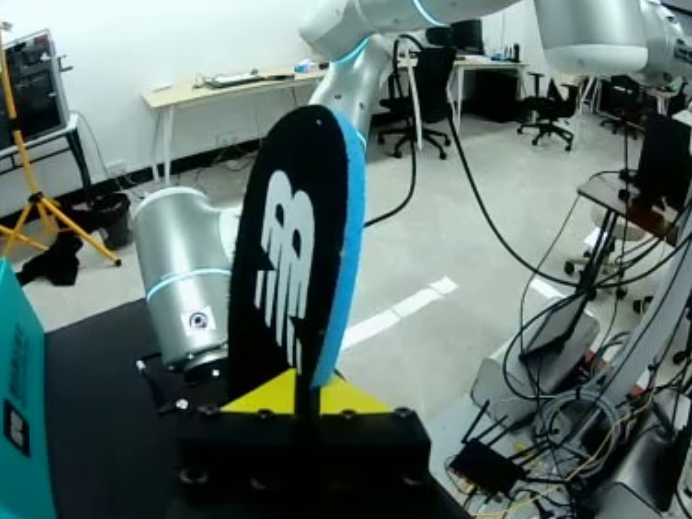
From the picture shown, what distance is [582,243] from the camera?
2161 millimetres

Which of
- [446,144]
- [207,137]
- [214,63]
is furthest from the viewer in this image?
[446,144]

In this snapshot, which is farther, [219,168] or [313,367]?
[219,168]

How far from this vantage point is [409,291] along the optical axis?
1808mm

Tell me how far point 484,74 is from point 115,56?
3.882 meters

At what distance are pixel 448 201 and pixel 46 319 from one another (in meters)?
2.542

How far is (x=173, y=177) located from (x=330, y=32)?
2.730m

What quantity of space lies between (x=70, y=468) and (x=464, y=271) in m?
1.864

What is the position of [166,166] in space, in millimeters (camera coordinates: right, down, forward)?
(-1192, -618, 2345)

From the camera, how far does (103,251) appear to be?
1.933 meters

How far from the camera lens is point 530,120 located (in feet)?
13.390

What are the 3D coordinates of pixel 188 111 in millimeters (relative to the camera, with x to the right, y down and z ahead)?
(-1202, -1146, 2669)

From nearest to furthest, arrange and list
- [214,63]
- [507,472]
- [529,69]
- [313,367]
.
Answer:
[313,367], [507,472], [214,63], [529,69]

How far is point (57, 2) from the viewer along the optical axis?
163.8 centimetres

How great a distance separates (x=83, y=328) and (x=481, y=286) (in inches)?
67.24

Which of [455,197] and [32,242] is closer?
[32,242]

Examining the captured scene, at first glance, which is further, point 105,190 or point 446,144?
point 446,144

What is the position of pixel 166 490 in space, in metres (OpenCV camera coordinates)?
(-0.189, 0.262, 0.342)

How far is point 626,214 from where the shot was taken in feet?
2.938

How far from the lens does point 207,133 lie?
2.869m

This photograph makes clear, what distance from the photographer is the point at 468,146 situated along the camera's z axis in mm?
3475

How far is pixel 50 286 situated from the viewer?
5.740ft

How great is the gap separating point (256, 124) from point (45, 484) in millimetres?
3149
